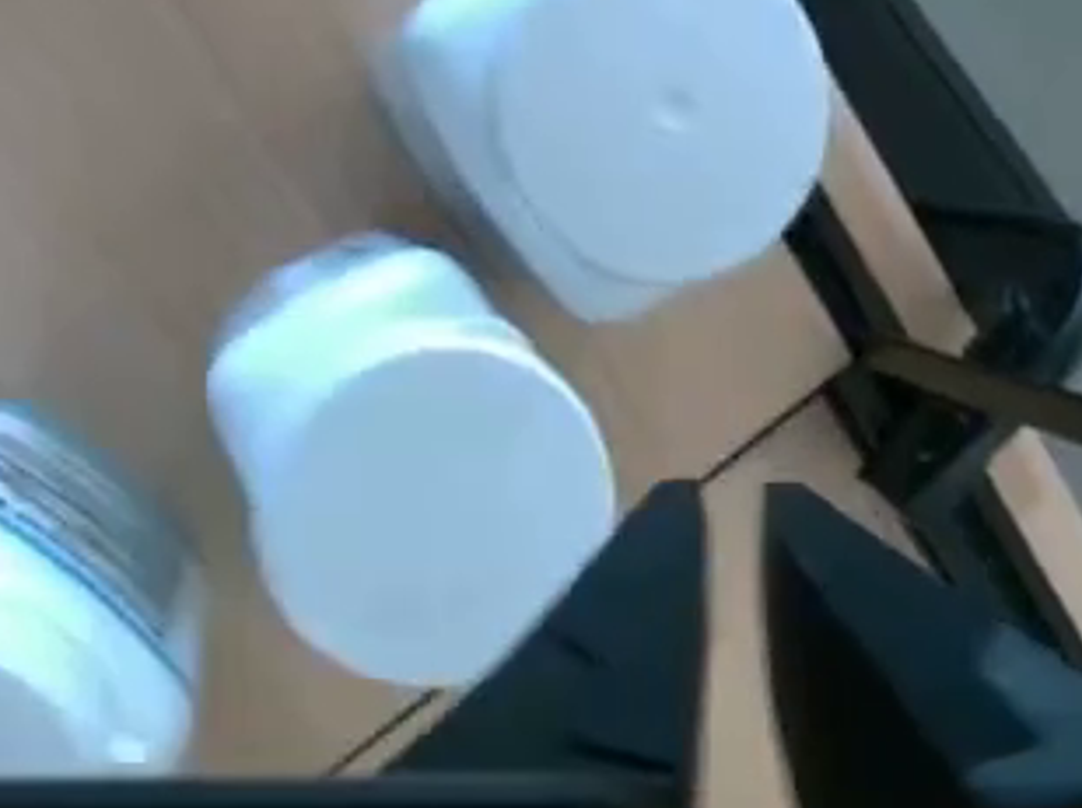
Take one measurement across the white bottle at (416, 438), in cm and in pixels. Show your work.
Real size ≈ 3.7 cm
Edge pixels: (264, 578), (525, 340)
Apparent size = √((525 - 264)² + (578 - 340)²) = 353 px
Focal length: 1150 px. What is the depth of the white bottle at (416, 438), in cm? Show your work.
Depth = focal length · real size / apparent size = 1150 · 3.7 / 353 = 12.1 cm
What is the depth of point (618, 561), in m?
0.09
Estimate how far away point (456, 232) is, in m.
0.20
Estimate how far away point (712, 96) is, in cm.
12.6
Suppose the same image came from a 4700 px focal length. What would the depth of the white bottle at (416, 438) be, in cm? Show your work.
Depth = focal length · real size / apparent size = 4700 · 3.7 / 353 = 49.3 cm
